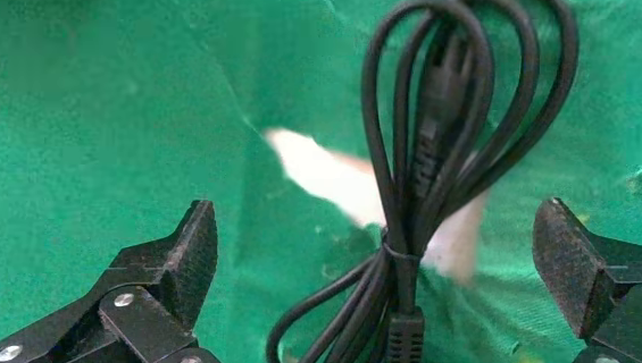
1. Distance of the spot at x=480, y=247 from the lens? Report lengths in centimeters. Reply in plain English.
Seen from the camera, the spot at x=480, y=247 lies at a depth of 20.8 centimeters.
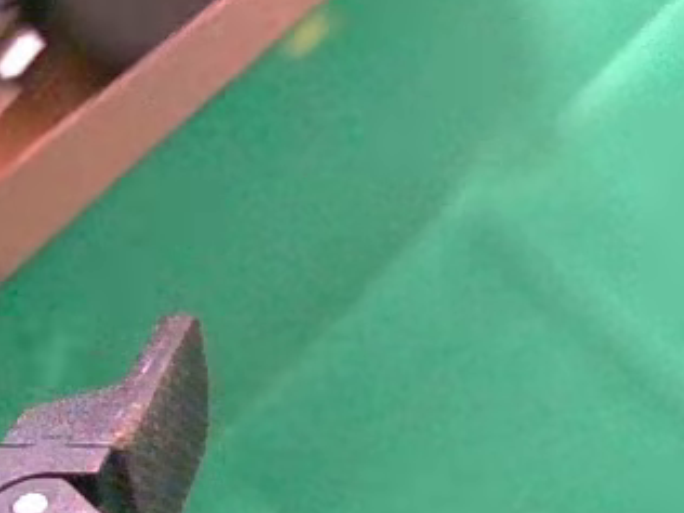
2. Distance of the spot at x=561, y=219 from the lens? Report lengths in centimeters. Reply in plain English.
Seen from the camera, the spot at x=561, y=219 lies at a depth of 31.3 centimeters.
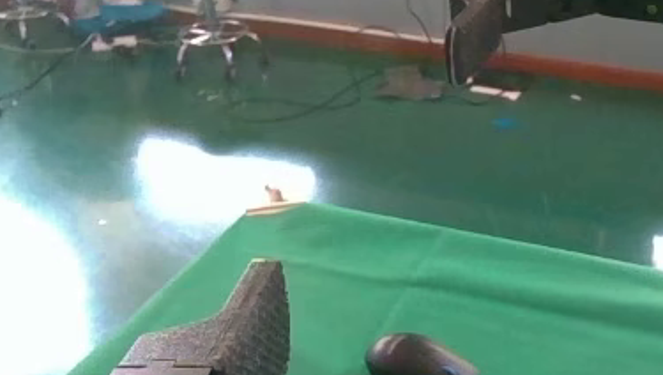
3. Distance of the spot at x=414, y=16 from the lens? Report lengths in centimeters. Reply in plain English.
Seen from the camera, the spot at x=414, y=16 lies at a depth of 334.4 centimeters.
